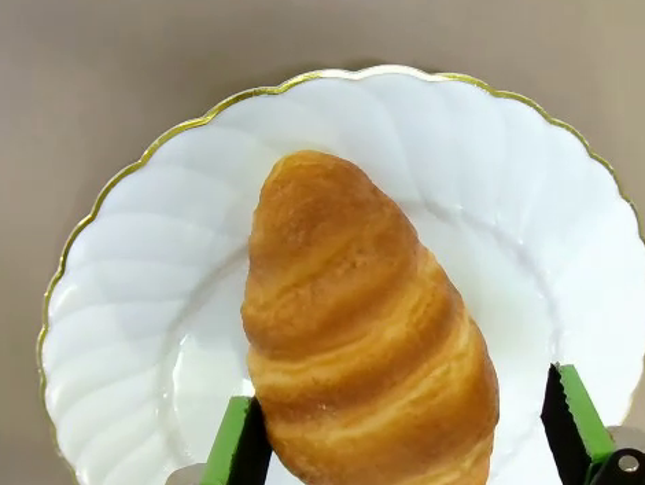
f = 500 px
point 395,405 depth estimate (millimeters) = 120
more distant of point 614,374 / point 47,362 = point 614,374
point 24,80 distance from lens (millimeters) = 123
lens-to-point 501,26 distance (millimeters) = 136
point 7,105 z-depth (millimeters) = 124
point 24,80 to point 66,184 straight line (millimeters) = 34
point 66,184 z-depth (millimeters) = 135
